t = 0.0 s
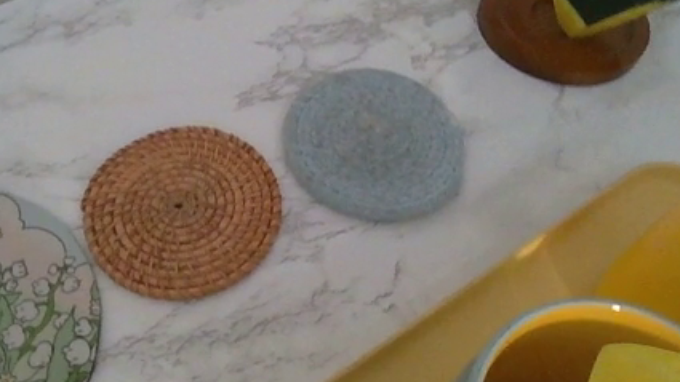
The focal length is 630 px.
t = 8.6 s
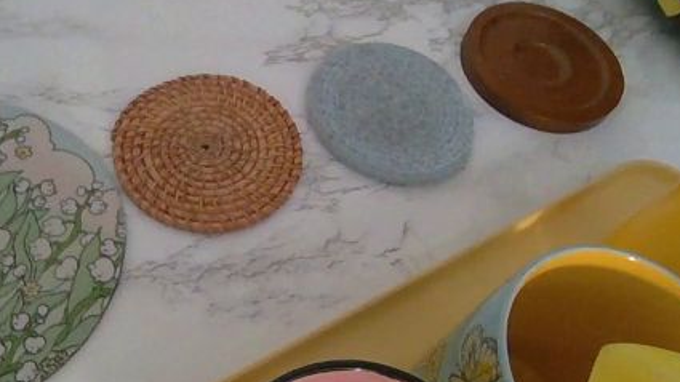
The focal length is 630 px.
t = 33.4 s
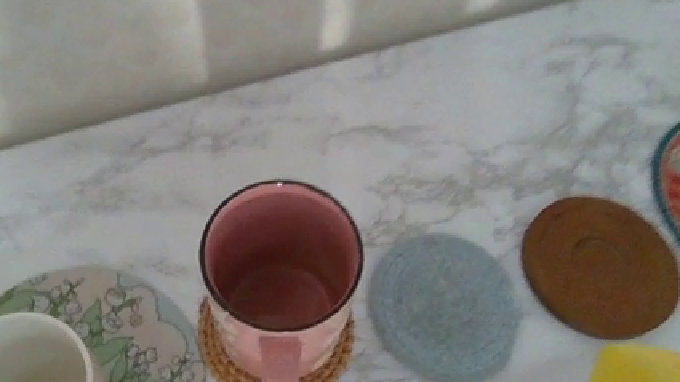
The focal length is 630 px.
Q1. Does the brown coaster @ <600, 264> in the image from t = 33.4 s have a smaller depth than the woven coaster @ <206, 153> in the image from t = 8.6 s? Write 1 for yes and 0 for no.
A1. 0

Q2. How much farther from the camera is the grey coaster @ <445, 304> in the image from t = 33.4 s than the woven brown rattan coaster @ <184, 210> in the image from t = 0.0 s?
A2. 0.100 metres

